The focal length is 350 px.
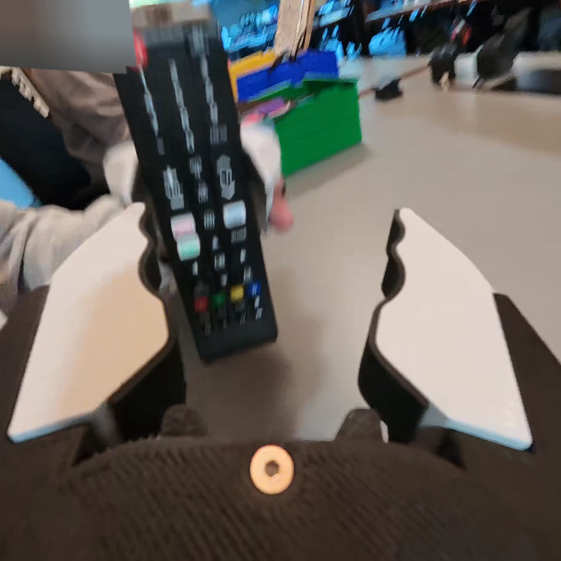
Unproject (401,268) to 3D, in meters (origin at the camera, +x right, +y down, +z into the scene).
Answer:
(0.032, -0.004, 0.097)

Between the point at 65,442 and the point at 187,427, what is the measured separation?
0.063 ft

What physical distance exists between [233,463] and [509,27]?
30.43 inches

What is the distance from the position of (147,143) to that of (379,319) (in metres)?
0.116

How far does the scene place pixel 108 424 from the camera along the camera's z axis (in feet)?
0.218

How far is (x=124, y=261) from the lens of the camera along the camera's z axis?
9.4 cm

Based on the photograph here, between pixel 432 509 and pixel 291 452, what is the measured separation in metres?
0.020

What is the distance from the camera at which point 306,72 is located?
2.788 feet

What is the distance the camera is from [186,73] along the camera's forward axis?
130mm

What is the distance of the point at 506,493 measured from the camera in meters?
0.058

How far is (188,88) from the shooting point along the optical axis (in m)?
0.133

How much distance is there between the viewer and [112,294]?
8.5 centimetres

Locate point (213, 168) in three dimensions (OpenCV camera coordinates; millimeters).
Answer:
(-30, -51, 149)

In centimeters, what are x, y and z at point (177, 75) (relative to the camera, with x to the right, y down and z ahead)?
(-4.1, -8.2, 12.9)

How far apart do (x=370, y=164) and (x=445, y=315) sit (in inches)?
18.04

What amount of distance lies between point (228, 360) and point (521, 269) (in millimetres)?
238

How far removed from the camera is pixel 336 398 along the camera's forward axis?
0.248 meters

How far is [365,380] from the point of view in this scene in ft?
0.271
